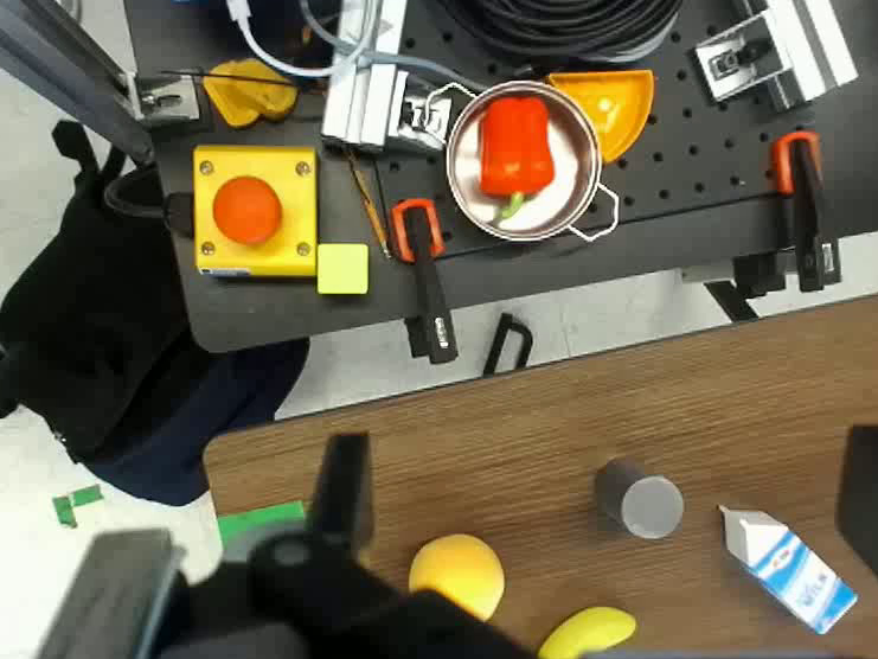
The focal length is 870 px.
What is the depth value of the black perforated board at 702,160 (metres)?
0.610 m.
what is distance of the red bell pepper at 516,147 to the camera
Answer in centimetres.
55.4 cm.
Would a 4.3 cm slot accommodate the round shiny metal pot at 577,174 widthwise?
Nope.
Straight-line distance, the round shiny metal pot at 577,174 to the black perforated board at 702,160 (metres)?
0.097 m.
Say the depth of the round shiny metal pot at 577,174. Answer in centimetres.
58.1 cm.
